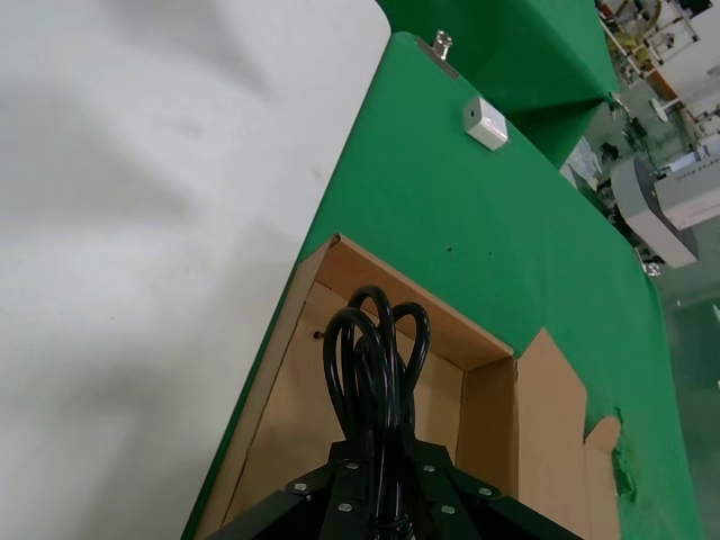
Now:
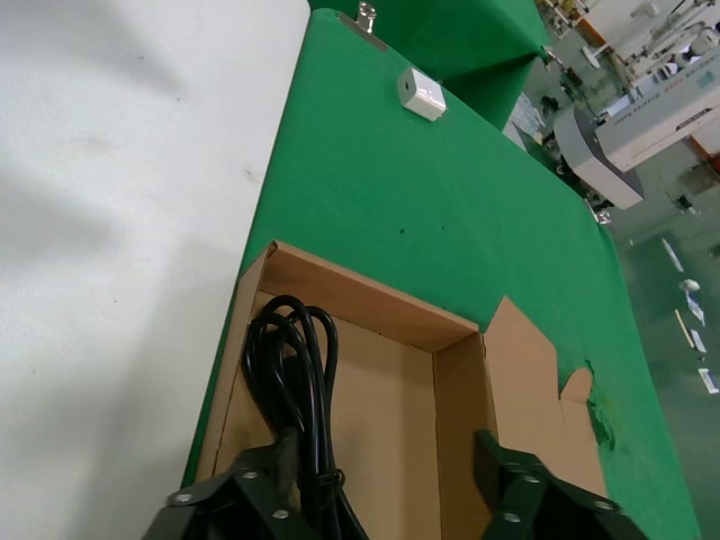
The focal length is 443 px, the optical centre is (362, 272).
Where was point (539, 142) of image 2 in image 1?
[593, 187]
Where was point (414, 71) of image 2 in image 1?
[481, 100]
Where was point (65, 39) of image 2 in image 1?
[176, 34]
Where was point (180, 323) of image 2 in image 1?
[238, 299]
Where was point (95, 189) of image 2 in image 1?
[182, 167]
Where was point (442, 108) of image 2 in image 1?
[504, 139]
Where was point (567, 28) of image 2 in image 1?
[638, 78]
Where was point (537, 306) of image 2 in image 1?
[572, 345]
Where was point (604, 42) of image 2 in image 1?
[676, 96]
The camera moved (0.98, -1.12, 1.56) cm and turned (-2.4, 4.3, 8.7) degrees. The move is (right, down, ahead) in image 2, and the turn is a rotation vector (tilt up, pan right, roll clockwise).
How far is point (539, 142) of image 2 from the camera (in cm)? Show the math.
Match in image 1: (593, 187)
Lens distortion: small
With the camera's turn undone = (593, 187) rotated by (2.4, -4.3, -8.7) degrees = (538, 140)
Disparity in y = 140 - 142 = -2 px, too small to triangulate
Depth ≈ 287.9 cm
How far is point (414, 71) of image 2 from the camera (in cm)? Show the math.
Match in image 1: (481, 100)
Lens distortion: small
With the camera's turn undone = (481, 100) rotated by (2.4, -4.3, -8.7) degrees = (419, 67)
Disparity in x = 419 - 414 = 5 px, too small to triangulate
Depth ≈ 52.9 cm
